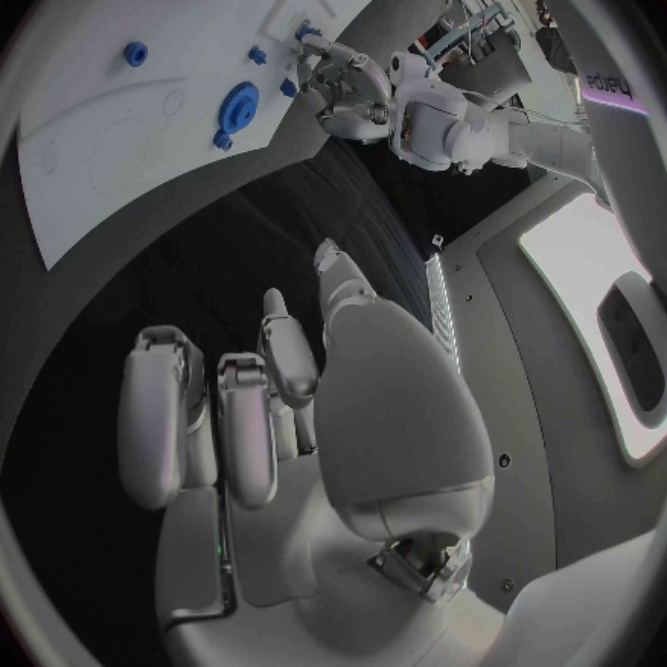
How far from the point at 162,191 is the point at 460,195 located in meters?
3.329

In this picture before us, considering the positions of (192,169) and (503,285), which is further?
(503,285)

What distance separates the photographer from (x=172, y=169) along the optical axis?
0.168 m

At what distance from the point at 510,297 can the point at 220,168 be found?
2.312 meters

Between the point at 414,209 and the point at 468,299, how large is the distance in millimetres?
1373

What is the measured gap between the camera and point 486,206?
91.06 inches

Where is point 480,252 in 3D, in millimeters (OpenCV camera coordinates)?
(1901, -840, 2189)

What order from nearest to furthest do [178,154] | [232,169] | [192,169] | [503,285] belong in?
[178,154], [192,169], [232,169], [503,285]

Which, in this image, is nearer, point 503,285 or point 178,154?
point 178,154

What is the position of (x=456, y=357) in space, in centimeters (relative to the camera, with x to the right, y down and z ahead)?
(116.5, 17.9, 175.2)

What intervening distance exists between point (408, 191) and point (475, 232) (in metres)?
1.089

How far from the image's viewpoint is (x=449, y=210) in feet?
8.372

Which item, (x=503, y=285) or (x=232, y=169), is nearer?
(x=232, y=169)

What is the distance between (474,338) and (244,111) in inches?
83.27

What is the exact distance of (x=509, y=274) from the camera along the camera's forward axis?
1677 millimetres

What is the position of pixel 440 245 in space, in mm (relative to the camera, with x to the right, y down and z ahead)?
(1674, -1088, 2845)

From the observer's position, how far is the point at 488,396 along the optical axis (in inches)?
52.84

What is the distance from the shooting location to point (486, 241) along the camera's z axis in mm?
2181

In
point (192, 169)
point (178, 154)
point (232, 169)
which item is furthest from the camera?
point (232, 169)

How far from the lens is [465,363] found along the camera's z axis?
1.659m

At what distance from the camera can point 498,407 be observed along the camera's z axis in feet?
4.066

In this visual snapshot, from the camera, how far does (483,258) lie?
210.3cm

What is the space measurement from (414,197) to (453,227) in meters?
0.703
